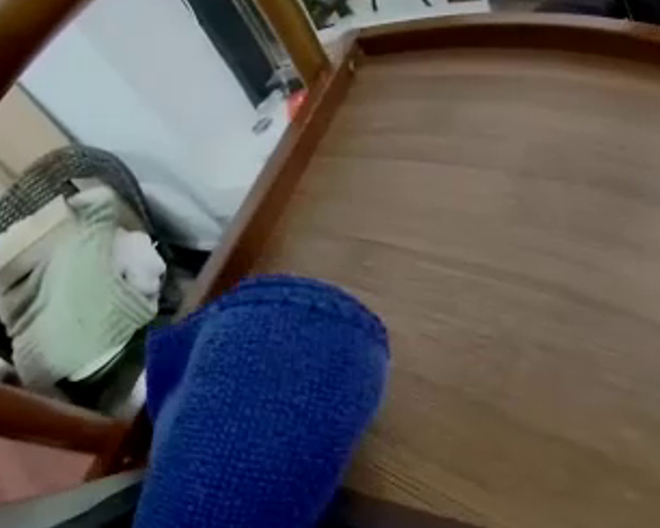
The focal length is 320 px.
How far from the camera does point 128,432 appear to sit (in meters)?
0.099

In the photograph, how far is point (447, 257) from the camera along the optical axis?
0.118 metres

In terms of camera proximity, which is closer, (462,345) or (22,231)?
(462,345)

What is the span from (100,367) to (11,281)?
295 mm

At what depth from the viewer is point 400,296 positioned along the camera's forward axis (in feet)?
0.379

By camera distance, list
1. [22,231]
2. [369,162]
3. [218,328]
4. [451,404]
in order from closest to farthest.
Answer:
[218,328], [451,404], [369,162], [22,231]

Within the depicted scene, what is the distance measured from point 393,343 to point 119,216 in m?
0.722

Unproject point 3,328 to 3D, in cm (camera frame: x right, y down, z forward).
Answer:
(-71.3, 13.0, 46.8)

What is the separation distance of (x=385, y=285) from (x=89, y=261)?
1.781 feet

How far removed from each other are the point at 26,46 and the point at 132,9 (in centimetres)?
61.8

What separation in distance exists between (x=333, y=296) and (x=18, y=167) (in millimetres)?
1388

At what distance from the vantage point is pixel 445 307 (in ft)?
0.357

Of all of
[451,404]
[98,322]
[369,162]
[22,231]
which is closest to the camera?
[451,404]

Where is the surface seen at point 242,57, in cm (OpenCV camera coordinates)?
(-16.8, -48.8, 69.4)

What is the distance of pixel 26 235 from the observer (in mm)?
499

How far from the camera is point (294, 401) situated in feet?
0.175

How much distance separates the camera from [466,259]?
0.115 meters

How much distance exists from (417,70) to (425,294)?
128mm

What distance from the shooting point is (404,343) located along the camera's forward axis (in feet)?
0.349

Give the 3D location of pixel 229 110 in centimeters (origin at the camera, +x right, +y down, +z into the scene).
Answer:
(-20.7, -35.8, 70.3)

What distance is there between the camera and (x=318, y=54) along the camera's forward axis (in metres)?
0.180

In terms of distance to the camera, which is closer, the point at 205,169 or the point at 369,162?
the point at 369,162

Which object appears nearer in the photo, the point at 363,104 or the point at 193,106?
the point at 363,104
